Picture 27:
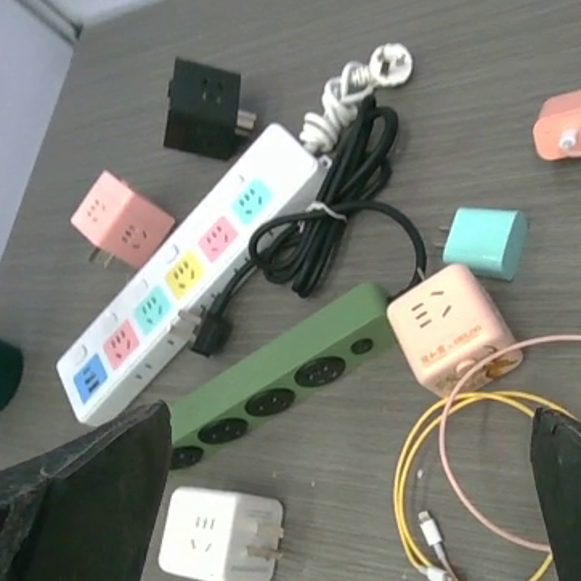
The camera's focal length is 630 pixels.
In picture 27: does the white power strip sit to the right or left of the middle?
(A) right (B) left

(B)

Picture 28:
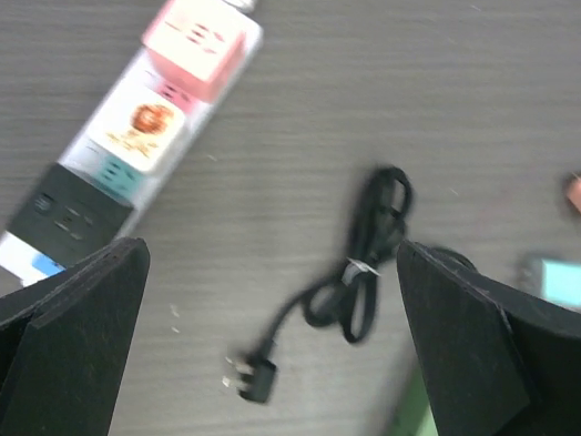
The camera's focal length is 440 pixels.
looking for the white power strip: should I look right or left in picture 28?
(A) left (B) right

(A)

